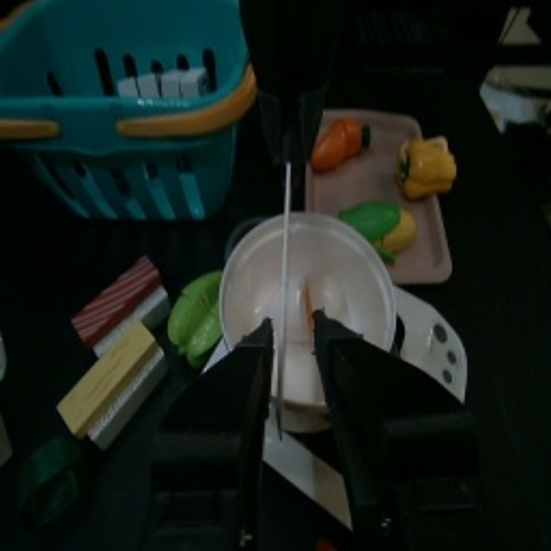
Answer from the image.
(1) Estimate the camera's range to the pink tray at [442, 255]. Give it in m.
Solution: 0.340 metres.
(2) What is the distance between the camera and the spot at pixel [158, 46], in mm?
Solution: 401 millimetres.
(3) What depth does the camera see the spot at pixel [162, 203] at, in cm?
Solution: 35.0 centimetres.
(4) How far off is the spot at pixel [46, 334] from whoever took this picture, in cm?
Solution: 31.5 centimetres.
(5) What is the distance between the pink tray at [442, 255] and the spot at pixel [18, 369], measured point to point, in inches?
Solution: 16.1 inches.
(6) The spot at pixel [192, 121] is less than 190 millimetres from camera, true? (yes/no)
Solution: No.
